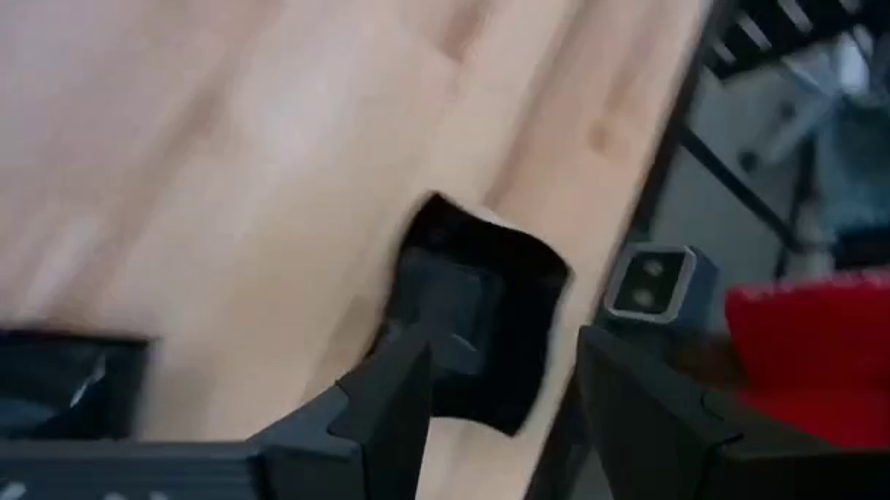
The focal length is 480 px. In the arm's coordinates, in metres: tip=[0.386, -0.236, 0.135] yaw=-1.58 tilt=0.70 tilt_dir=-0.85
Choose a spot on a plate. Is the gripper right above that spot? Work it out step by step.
Plate: pixel (475, 315)
Spot straight below the gripper: (349, 332)
Offset right in the image ≈ 0.060 m
Offset up in the image ≈ 0.008 m
Image right, in the arm's axes = (cos(yaw), sin(yaw)) = (cos(-1.58), sin(-1.58)) = (-0.009, -1.000)
Image up, in the arm's axes = (-sin(yaw), cos(yaw)) = (1.000, -0.009)
Move = offset right * image right + offset up * image up = 0.060 * (-0.009, -1.000) + 0.008 * (1.000, -0.009) = (0.007, -0.060) m
Goal = tip + move = (0.386, -0.236) + (0.007, -0.060) = (0.393, -0.296) m
Distance to move = sqrt(0.007^2 + (-0.060)^2) = 0.060 m
Lined up (within 0.02 m)? 0.060 >= 0.02, so no
